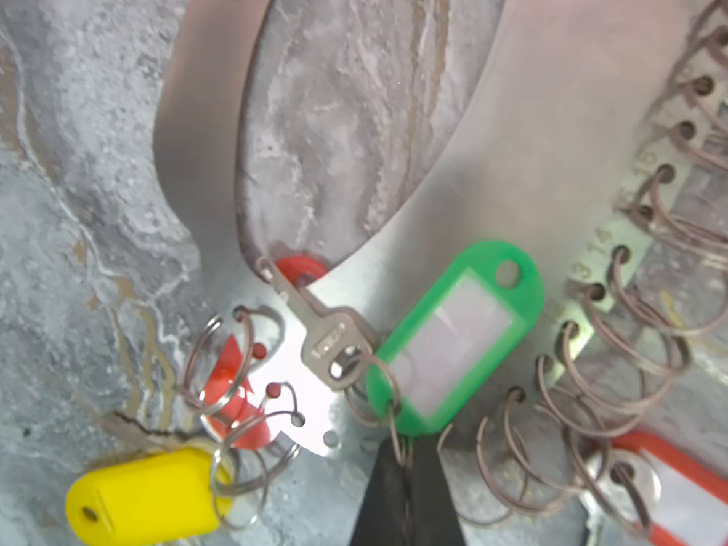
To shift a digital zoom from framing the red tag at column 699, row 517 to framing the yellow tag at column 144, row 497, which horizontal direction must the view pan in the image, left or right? Left.
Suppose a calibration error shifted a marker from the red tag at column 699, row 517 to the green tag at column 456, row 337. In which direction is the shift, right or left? Left.
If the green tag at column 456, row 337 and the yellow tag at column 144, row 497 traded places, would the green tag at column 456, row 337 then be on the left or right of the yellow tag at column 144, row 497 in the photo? Left.
